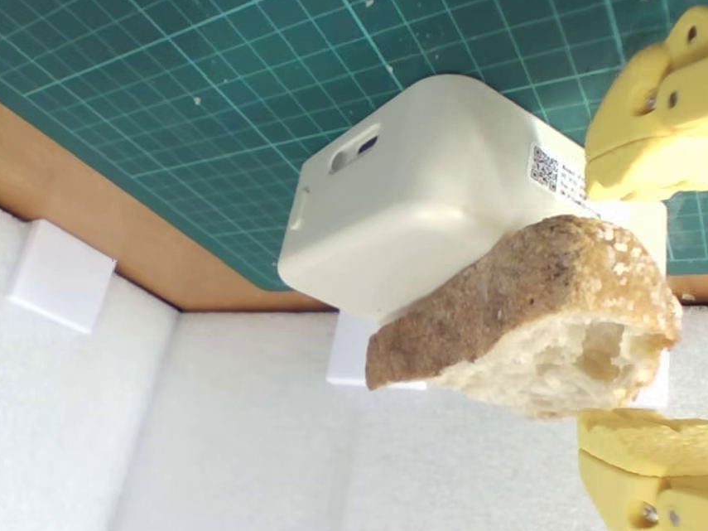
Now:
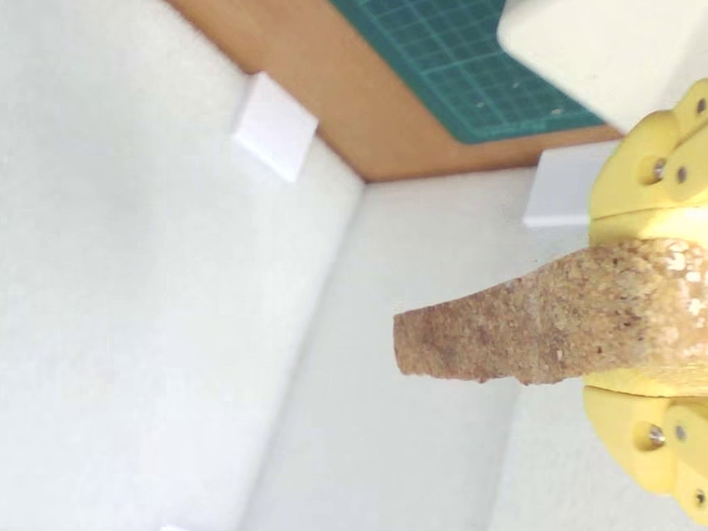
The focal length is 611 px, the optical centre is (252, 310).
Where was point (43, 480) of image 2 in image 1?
out of view
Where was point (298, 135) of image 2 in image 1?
[91, 282]
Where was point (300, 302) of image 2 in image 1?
[111, 458]
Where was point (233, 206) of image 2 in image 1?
[17, 371]
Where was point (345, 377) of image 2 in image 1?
out of view
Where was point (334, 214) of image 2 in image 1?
[144, 353]
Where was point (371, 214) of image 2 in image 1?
[185, 346]
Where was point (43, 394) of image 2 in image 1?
out of view
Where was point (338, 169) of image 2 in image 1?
[145, 303]
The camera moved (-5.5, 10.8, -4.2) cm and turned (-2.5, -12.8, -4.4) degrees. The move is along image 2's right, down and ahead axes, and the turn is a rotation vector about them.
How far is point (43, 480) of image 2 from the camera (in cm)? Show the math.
In image 1: out of view, so can't triangulate
Depth by eye ≈ 46.2 cm
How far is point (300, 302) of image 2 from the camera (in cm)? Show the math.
In image 1: (111, 458)
Lens distortion: small
With the camera's turn undone = (111, 458) rotated by (2.5, 12.8, 4.4) degrees = (241, 421)
Shift in y = 421 − 302 = 119 px
Pixels from centre = 421 − 310 = 111 px
Depth = (focal length × move down − pixels from centre × move ahead) / shift = (611 × 10.8 − 111 × (-4.2)) / 119 = (6598.8 − (-466.2)) / 119 = 7065 / 119 = 59.4 cm
